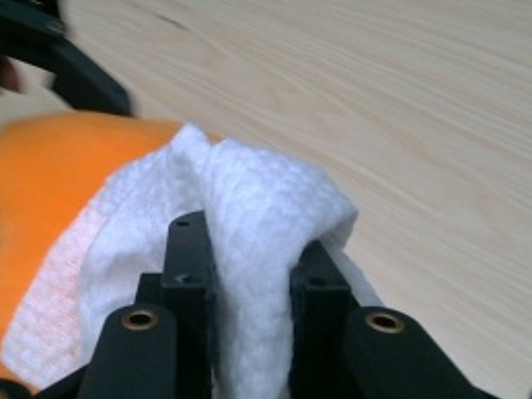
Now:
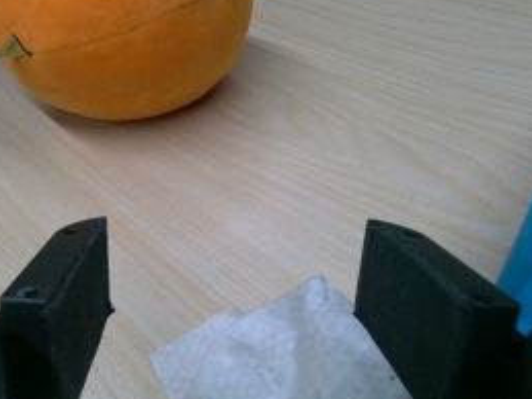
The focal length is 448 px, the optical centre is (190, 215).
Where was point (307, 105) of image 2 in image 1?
[504, 201]
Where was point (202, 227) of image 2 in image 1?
hidden
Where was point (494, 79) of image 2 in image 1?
out of view
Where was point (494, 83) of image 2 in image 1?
out of view
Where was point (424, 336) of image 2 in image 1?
on the gripper
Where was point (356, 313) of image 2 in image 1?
on the gripper
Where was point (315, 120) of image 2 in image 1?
[518, 222]
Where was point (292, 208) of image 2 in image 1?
[516, 347]
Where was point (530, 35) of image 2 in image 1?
out of view
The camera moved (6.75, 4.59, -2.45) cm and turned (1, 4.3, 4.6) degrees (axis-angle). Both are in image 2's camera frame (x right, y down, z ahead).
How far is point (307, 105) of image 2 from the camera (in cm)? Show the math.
Match in image 1: (504, 201)
Lens distortion: small
With the camera's turn undone = (504, 201) rotated by (-1, -4.3, -4.6) degrees = (454, 187)
Shift in x = 454 - 307 = 147 px
Pixels from centre = 454 - 190 = 264 px
Depth = (focal length * move right - pixels from centre * move ahead) / shift = (448 * 6.75 - 264 * (-2.45)) / 147 = (3024 - (-646.8)) / 147 = 3670.8 / 147 = 25.0 cm
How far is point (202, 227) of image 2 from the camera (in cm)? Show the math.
Match in image 1: hidden, so can't triangulate
Depth: about 19.9 cm
